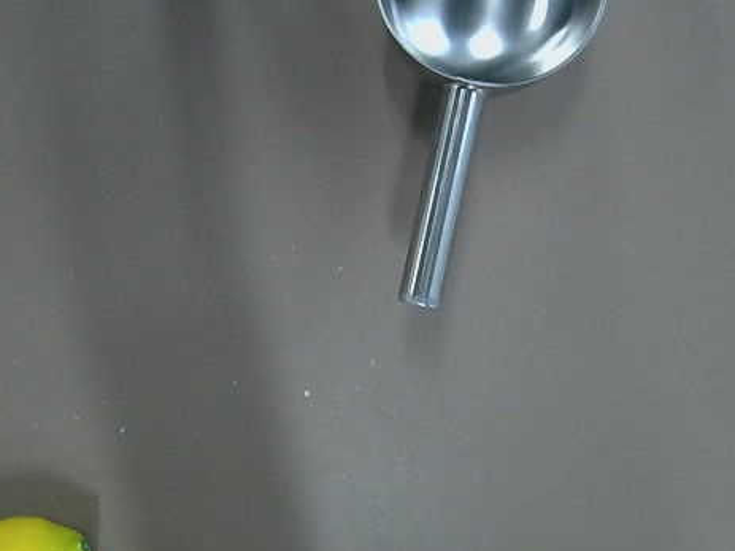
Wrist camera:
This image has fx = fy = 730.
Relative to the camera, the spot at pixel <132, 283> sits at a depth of 0.369 metres.
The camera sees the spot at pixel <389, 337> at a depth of 0.375 metres.
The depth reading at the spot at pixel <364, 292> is 0.372 metres.
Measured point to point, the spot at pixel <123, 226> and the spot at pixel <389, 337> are 0.147 metres apart.
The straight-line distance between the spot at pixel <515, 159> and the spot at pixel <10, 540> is 0.307 metres.
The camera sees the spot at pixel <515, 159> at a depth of 0.367 metres.
